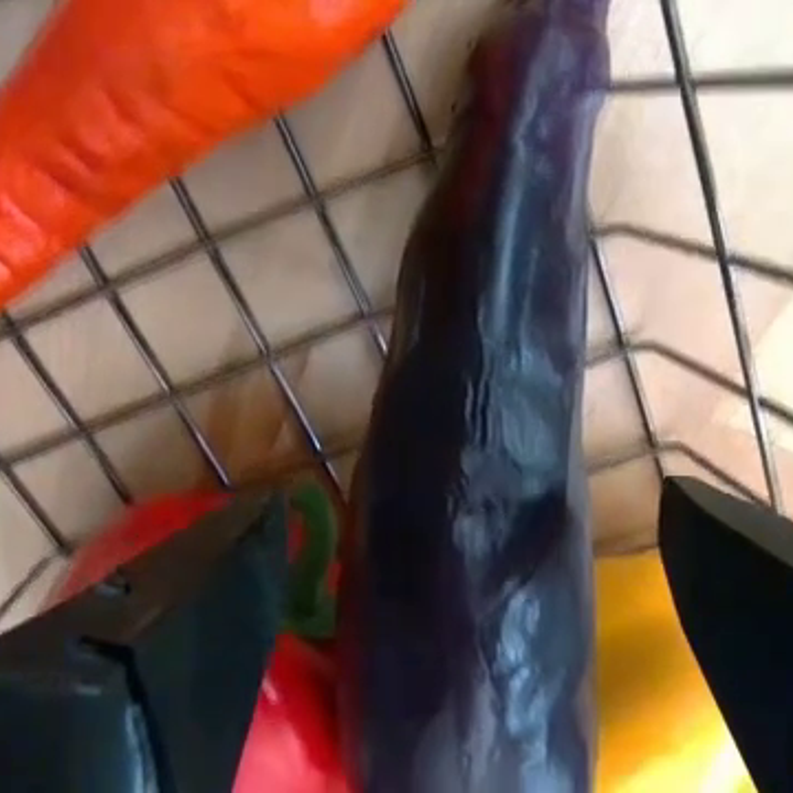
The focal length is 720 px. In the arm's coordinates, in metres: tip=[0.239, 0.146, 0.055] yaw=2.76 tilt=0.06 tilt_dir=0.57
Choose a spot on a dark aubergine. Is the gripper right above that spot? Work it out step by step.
Dark aubergine: pixel (479, 441)
Where the gripper would land: (469, 518)
Offset right in the picture ≈ 0.002 m
Offset up in the picture ≈ 0.012 m
Picture right, in the arm's axes = (cos(yaw), sin(yaw)) = (cos(2.76), sin(2.76)) = (-0.928, 0.372)
Picture up, in the arm's axes = (-sin(yaw), cos(yaw)) = (-0.372, -0.928)
Move = offset right × picture right + offset up × picture up = 0.002 × (-0.928, 0.372) + 0.012 × (-0.372, -0.928) = (-0.006, -0.010) m
New position = tip + move = (0.239, 0.146) + (-0.006, -0.010) = (0.233, 0.136) m
Distance to move = √((-0.006)² + (-0.010)²) = 0.012 m
Lined up (within 0.02 m)? 0.012 < 0.02, so yes
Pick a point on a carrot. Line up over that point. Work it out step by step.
Carrot: pixel (91, 153)
Where the gripper would land: (469, 518)
Offset right in the picture ≈ -0.060 m
Offset up in the picture ≈ 0.051 m
Picture right, in the arm's axes = (cos(yaw), sin(yaw)) = (cos(2.76), sin(2.76)) = (-0.928, 0.372)
Picture up, in the arm's axes = (-sin(yaw), cos(yaw)) = (-0.372, -0.928)
Move = offset right × picture right + offset up × picture up = -0.060 × (-0.928, 0.372) + 0.051 × (-0.372, -0.928) = (0.037, -0.070) m
New position = tip + move = (0.239, 0.146) + (0.037, -0.070) = (0.276, 0.076) m
Distance to move = √(0.037² + (-0.070)²) = 0.079 m
Already lined up (within 0.02 m)? 0.079 ≥ 0.02, so no
